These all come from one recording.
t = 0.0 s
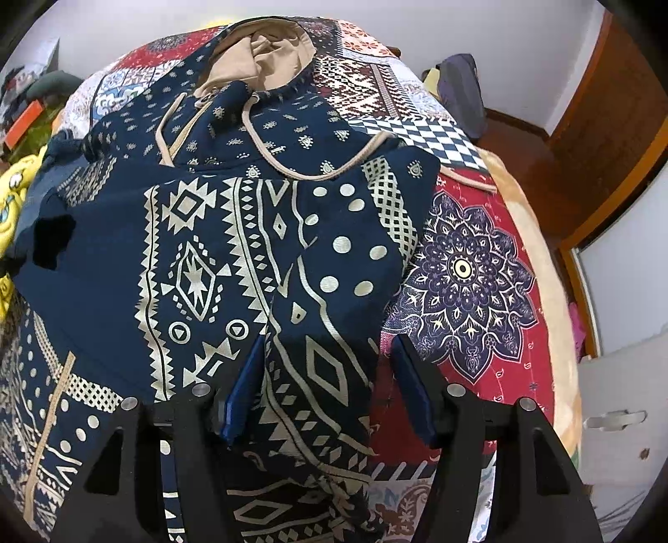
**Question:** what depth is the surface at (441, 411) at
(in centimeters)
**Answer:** 6.5 centimeters

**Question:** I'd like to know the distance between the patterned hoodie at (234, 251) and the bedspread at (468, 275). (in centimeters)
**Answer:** 12.7 centimeters

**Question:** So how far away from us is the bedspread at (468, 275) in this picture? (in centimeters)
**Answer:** 12.9 centimeters

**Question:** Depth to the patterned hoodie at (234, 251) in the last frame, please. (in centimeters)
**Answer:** 12.4 centimeters

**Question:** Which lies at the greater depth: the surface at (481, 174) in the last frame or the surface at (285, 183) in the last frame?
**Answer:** the surface at (481, 174) in the last frame

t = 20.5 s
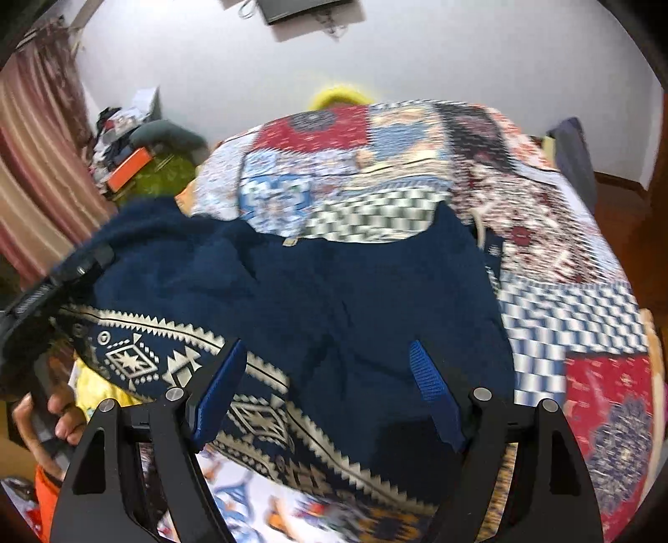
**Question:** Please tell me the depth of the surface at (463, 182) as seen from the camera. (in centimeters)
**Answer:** 32.0 centimeters

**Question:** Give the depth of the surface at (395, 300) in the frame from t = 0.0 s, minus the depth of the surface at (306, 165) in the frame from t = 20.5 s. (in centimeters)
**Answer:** -32.8 centimeters

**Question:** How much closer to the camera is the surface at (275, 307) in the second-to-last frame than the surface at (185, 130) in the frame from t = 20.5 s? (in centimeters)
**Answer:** 102.3 centimeters

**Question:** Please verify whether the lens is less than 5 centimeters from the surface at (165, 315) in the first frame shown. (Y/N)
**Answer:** N

